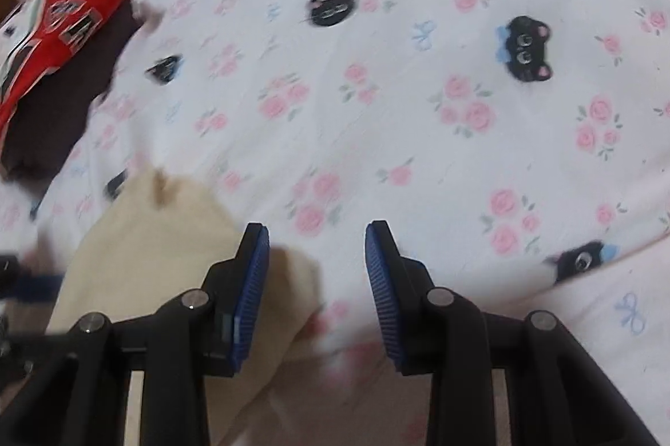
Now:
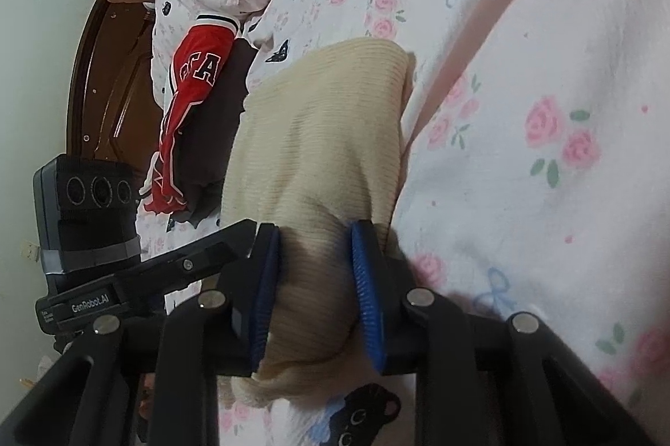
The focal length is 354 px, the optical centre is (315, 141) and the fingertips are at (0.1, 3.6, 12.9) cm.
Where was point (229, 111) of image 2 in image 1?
[81, 90]
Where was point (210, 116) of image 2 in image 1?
[60, 90]
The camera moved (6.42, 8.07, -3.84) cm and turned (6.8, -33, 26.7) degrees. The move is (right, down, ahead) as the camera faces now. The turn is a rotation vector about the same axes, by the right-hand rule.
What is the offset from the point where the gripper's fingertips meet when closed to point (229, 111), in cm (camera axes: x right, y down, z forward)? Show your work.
In image 1: (81, 90)
Lens distortion: too large to triangulate
Depth ≈ 36.7 cm
Right of the camera ≈ -9.1 cm
Down from the camera ≈ -3.2 cm
From the fingertips = (right, down, depth) − fingertips = (-9.1, -3.2, 36.7) − (0.1, 3.6, 12.9) = (-9.2, -6.8, 23.8) cm
Between the fingers? no
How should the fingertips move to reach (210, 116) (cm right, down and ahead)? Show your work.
In image 1: (60, 90)
Lens distortion: too large to triangulate
Depth ≈ 35.4 cm
Right of the camera ≈ -10.9 cm
Down from the camera ≈ -2.6 cm
From the fingertips = (right, down, depth) − fingertips = (-10.9, -2.6, 35.4) − (0.1, 3.6, 12.9) = (-11.0, -6.2, 22.5) cm
Between the fingers? no
